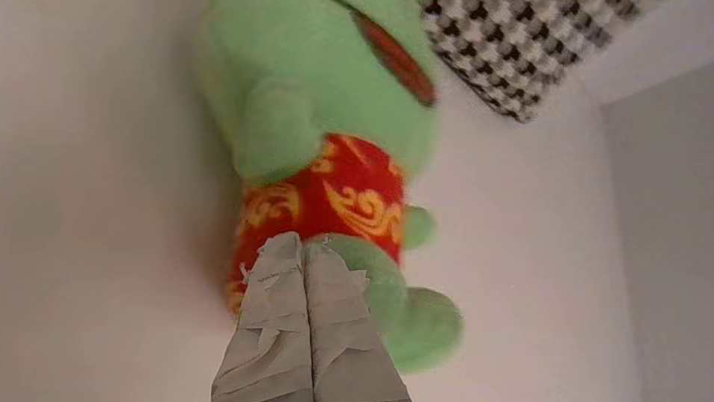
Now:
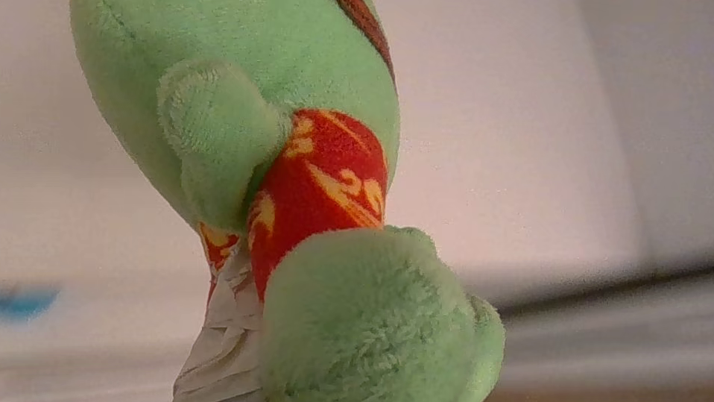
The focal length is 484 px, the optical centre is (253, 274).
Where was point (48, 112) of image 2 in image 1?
[109, 144]
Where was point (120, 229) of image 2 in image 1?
[160, 360]
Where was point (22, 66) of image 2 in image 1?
[94, 65]
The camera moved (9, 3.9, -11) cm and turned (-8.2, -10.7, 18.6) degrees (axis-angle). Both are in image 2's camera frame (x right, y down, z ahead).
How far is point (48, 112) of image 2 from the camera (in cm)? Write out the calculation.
Match in image 1: (109, 144)
Lens distortion: small
Without the rotation = (109, 144) rotated by (8.2, 10.7, -18.6) degrees = (153, 114)
Disparity in x = 153 - 48 = 105 px
Pixels from centre = 153 - 253 = -100 px
Depth = (focal length · move right - pixels from centre · move ahead) / disparity = (484 · 9 - (-100) · (-11)) / 105 = (4356 - 1100) / 105 = 3256 / 105 = 31.0 cm
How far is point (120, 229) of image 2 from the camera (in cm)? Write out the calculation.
Match in image 1: (160, 360)
Lens distortion: small
Without the rotation = (160, 360) rotated by (8.2, 10.7, -18.6) degrees = (271, 300)
Disparity in x = 271 - 120 = 151 px
Pixels from centre = 271 - 253 = 18 px
Depth = (focal length · move right - pixels from centre · move ahead) / disparity = (484 · 9 - 18 · (-11)) / 151 = (4356 - (-198)) / 151 = 4554 / 151 = 30.2 cm
